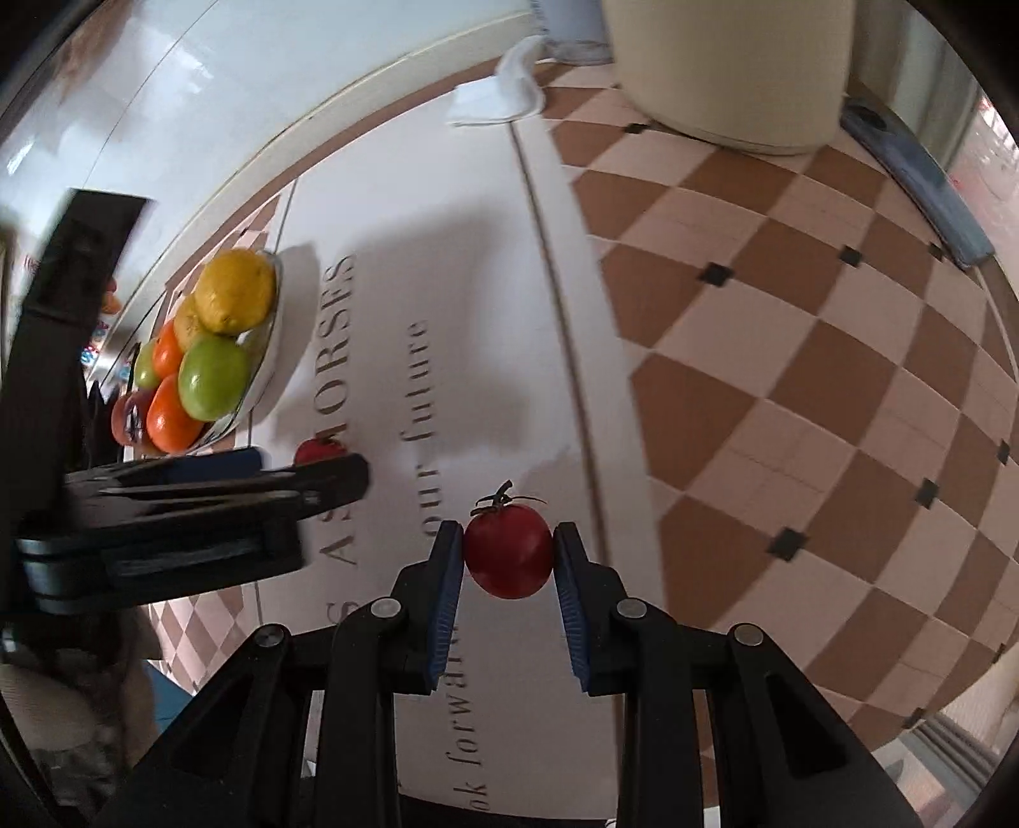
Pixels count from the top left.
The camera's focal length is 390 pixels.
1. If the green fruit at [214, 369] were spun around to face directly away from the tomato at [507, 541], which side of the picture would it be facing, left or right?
left
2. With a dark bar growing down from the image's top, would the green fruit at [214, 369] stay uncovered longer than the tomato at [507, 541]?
no
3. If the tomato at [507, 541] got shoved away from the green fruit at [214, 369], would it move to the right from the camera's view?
yes
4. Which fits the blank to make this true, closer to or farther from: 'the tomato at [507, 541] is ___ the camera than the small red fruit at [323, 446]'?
closer to
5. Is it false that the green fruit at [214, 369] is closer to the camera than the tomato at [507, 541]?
yes
